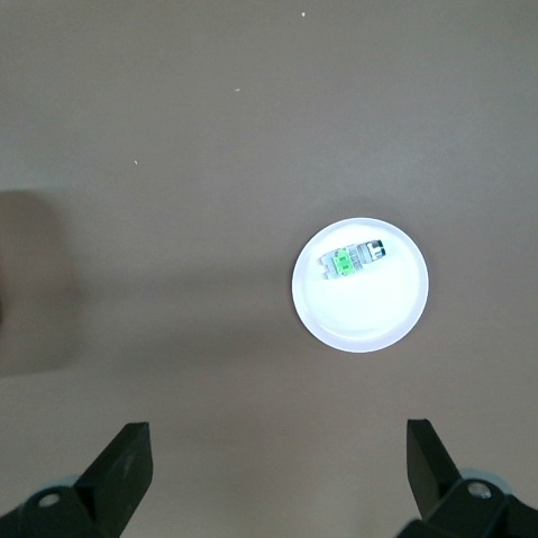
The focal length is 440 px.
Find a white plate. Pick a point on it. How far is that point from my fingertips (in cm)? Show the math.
Where the fingertips would meet: at (279, 428), depth: about 16.4 cm
White plate: at (362, 312), depth: about 61.0 cm
Ahead = object depth - fingertip depth = 61.0 - 16.4 = 44.6 cm
Right of the fingertips: about 8.7 cm
Down from the fingertips: about 0.0 cm
Straight-line distance = sqrt(ahead^2 + right^2 + down^2) = sqrt(44.6^2 + 8.7^2 + 0.0^2) = 45.4 cm
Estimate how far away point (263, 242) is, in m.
0.599
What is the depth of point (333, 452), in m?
0.636
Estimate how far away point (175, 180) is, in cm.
58.7
